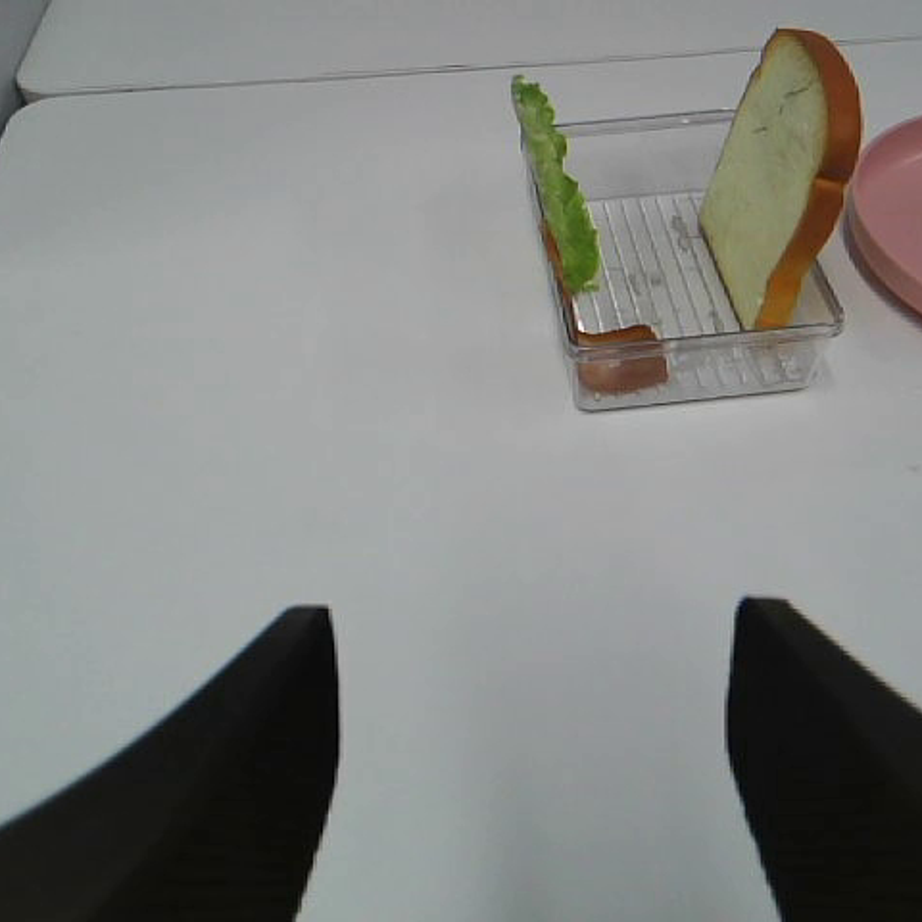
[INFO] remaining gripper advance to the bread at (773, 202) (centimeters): 37.5
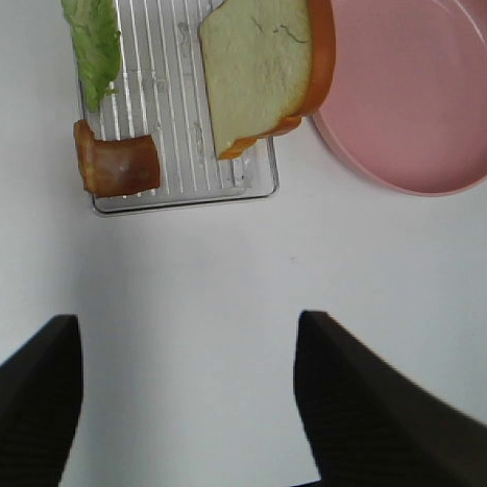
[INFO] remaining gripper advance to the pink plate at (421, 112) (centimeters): 34.9
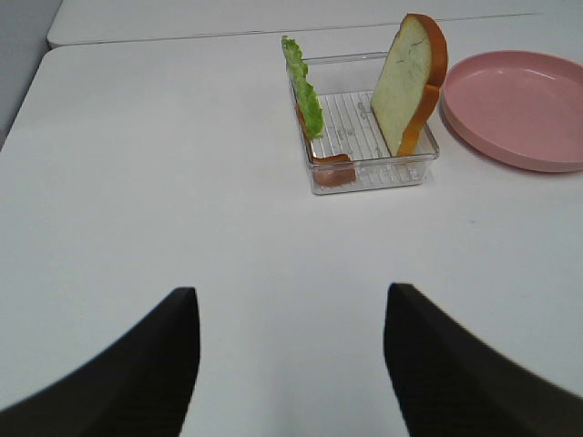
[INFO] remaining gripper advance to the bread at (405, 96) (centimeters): 37.6
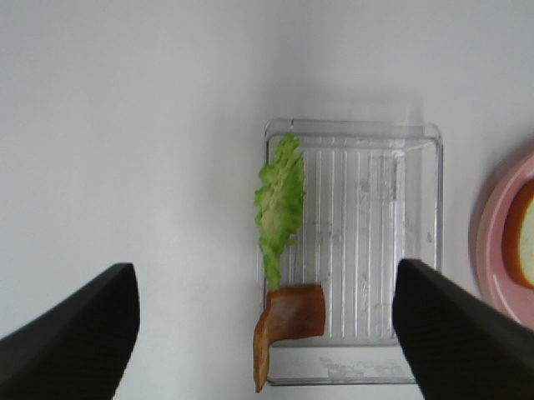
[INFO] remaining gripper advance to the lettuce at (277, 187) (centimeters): 17.5
